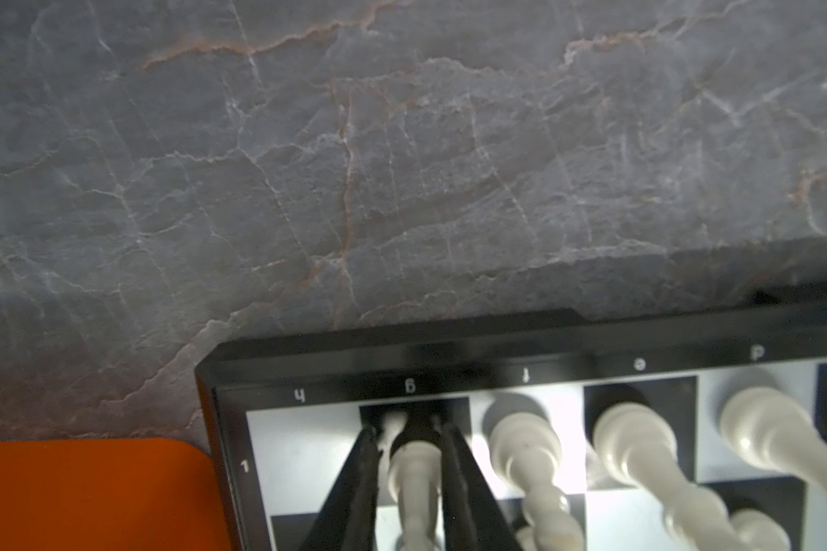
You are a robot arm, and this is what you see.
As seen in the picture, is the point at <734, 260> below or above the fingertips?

Above.

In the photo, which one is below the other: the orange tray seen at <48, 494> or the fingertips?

The orange tray seen at <48, 494>.

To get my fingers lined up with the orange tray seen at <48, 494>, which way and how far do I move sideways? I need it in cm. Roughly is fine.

10 cm to the left.

